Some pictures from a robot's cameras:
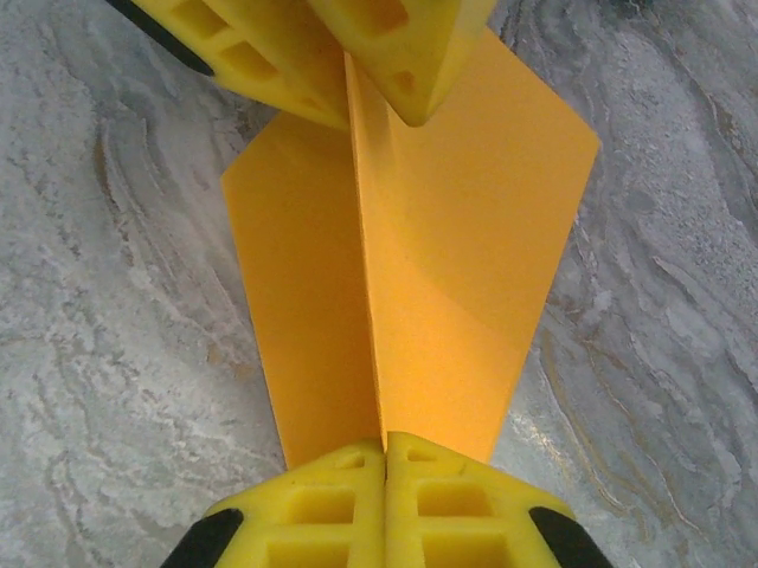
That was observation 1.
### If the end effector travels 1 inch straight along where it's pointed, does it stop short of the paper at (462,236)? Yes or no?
yes

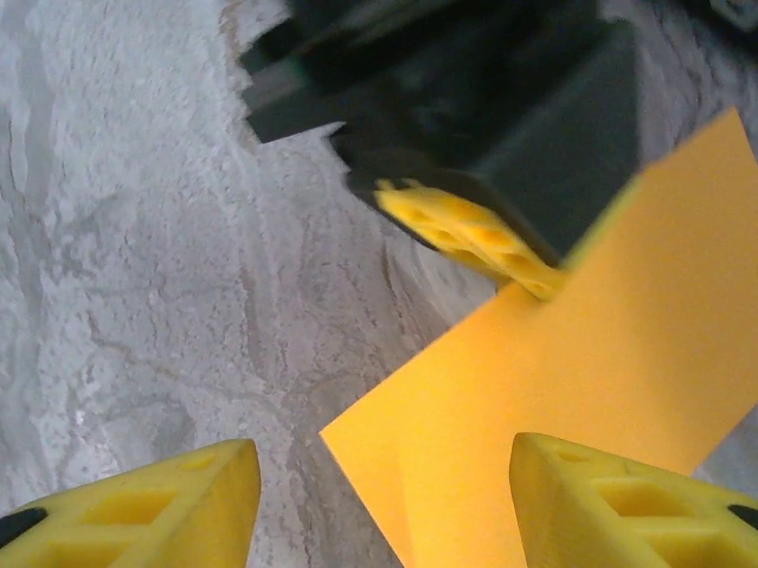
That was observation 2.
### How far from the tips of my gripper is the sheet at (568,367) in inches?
3.0 inches

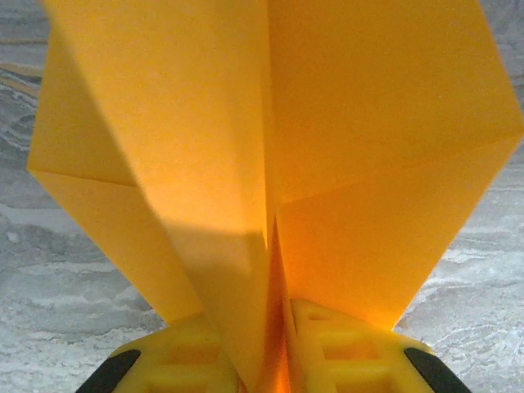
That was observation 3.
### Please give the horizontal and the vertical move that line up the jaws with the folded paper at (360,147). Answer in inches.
right 0.7 inches, up 2.0 inches

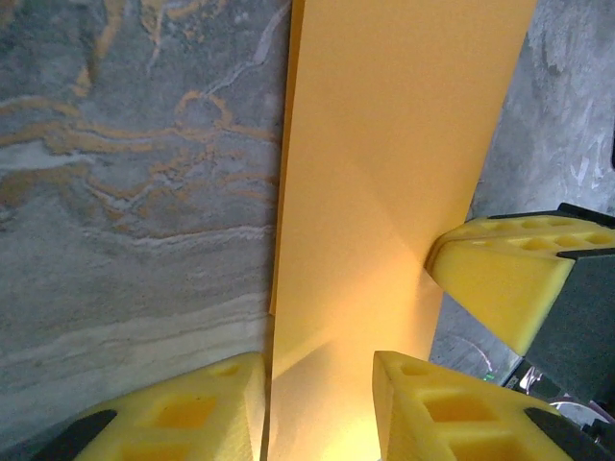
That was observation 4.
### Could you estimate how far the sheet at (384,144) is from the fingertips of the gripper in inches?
2.3 inches

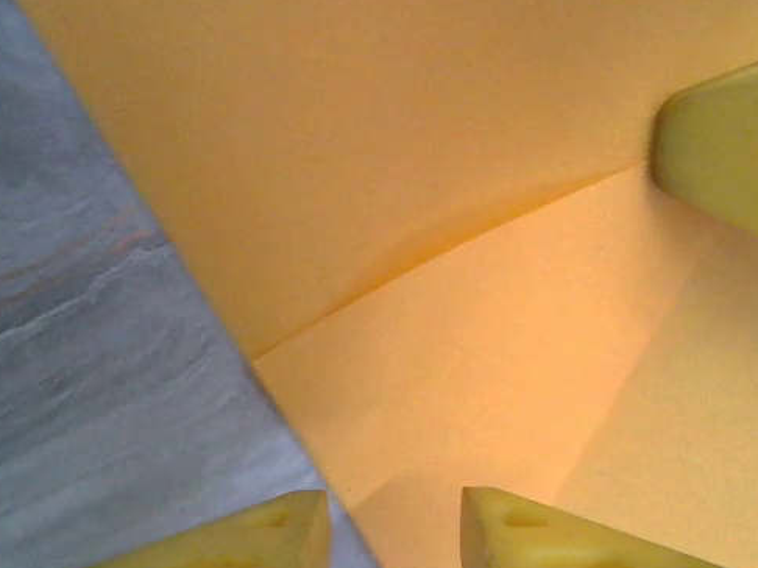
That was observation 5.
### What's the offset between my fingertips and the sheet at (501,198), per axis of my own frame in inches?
right 0.7 inches, up 1.7 inches, forward 1.1 inches

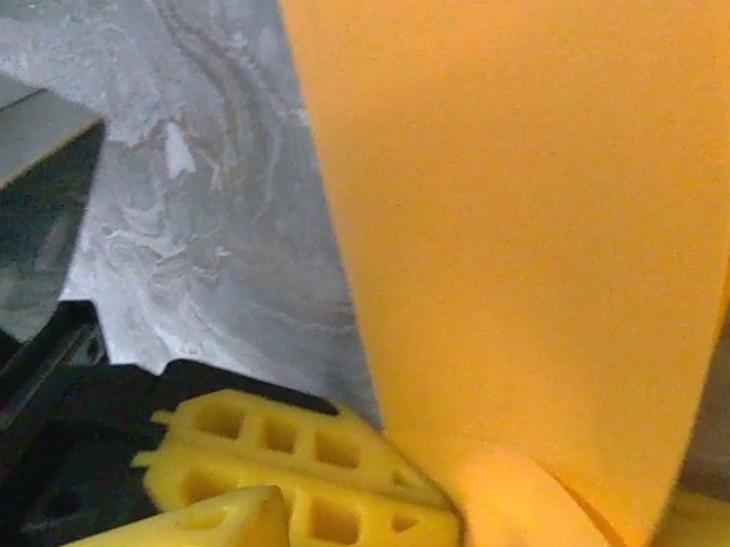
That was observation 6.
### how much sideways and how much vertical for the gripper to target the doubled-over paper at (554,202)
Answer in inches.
right 0.7 inches, up 1.5 inches

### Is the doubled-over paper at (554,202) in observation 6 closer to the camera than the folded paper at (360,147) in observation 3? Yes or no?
no

